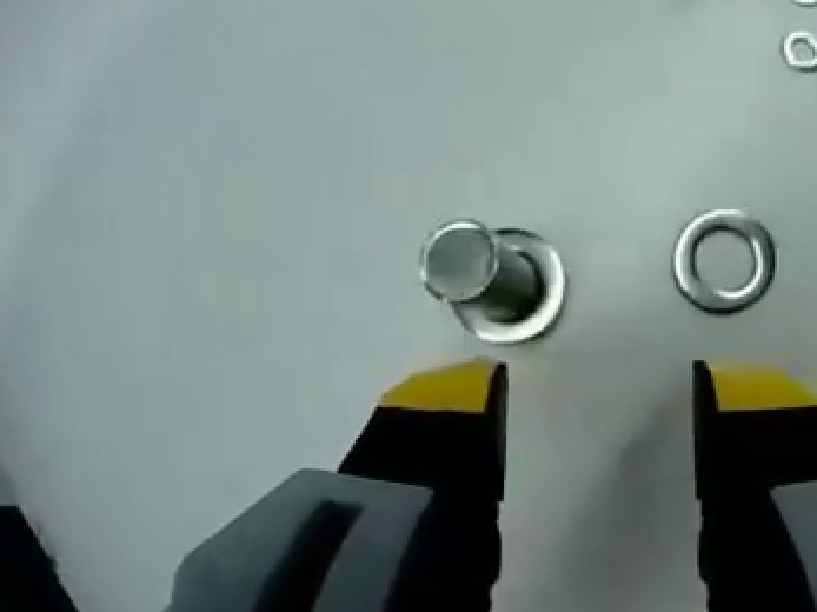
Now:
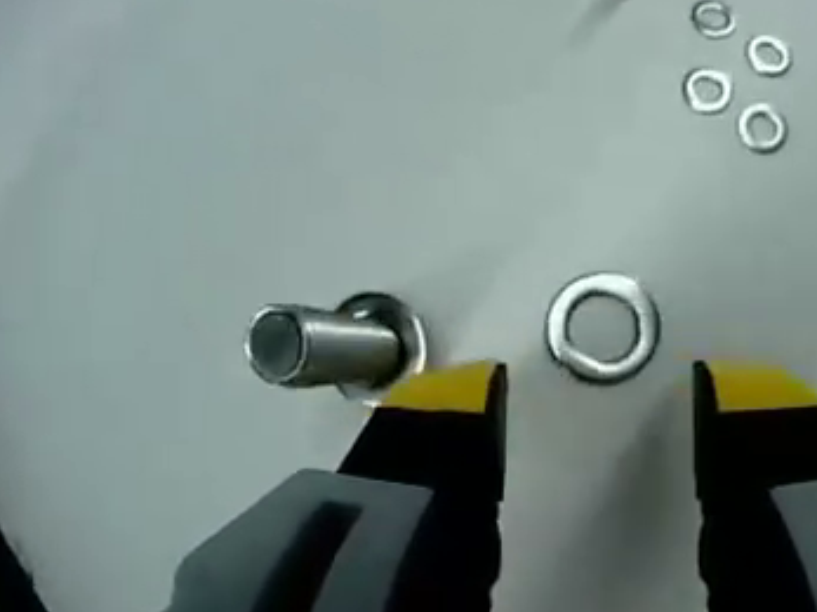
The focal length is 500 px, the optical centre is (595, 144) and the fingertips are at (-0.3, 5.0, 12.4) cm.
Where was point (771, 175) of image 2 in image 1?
out of view
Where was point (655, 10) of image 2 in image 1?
out of view
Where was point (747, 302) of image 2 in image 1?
out of view
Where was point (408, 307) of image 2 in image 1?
[547, 243]
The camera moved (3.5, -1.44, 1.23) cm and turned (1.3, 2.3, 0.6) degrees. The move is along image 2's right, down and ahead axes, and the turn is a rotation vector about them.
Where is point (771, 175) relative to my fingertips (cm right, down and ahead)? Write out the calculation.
Same point in image 1: out of view, so can't triangulate
Depth by eye ≈ 16.8 cm
Right of the camera ≈ 6.2 cm
Down from the camera ≈ 1.1 cm
Offset = (right, down, depth) − fingertips = (6.2, 1.1, 16.8) − (-0.3, 5.0, 12.4) = (6.5, -3.9, 4.4) cm
Between the fingers? no
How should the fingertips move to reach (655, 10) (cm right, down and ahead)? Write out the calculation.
Same point in image 1: out of view, so can't triangulate
Depth by eye ≈ 19.7 cm
Right of the camera = (x − centre x) × depth / focal length = (655 − 595) × 19.7 / 500 = 2.4 cm
Down from the camera = (y − centre y) × depth / focal length = (10 − 144) × 19.7 / 500 = -5.3 cm
Offset = (right, down, depth) − fingertips = (2.4, -5.3, 19.7) − (-0.3, 5.0, 12.4) = (2.7, -10.3, 7.3) cm
Between the fingers? no
